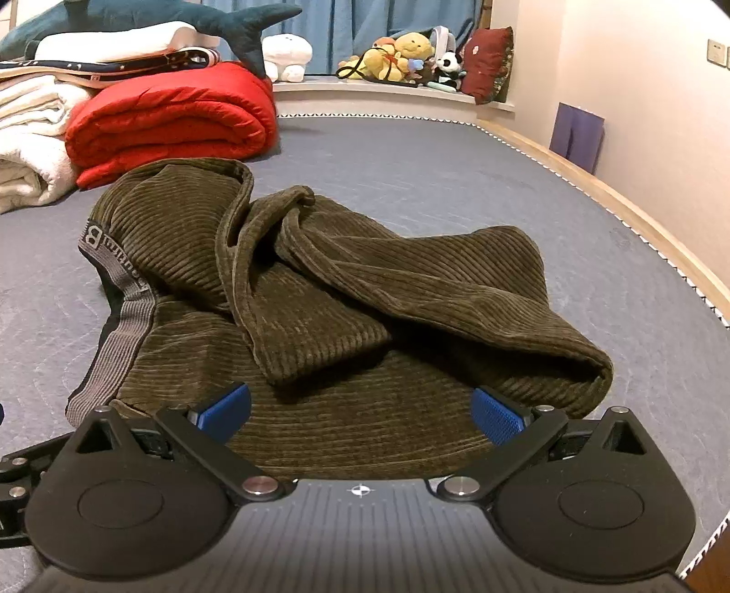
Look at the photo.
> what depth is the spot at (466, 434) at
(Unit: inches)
9.8 inches
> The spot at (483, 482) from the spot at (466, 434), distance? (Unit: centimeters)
21.1 centimeters
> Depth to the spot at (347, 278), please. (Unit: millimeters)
291 millimeters
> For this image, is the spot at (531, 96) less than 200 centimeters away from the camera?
yes
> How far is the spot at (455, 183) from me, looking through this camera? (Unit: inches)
27.7 inches
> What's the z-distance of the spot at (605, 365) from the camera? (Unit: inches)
7.9 inches
